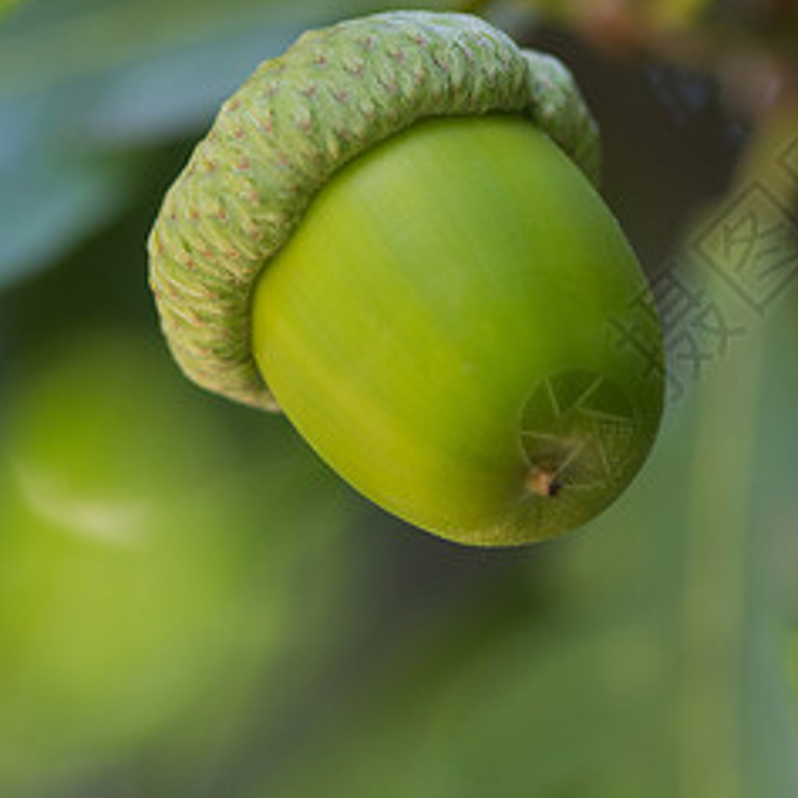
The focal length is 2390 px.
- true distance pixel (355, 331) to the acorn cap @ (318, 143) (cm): 0.9
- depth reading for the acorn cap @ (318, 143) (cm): 10.4
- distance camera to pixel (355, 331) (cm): 9.9
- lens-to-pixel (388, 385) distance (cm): 9.9
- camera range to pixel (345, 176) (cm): 10.4
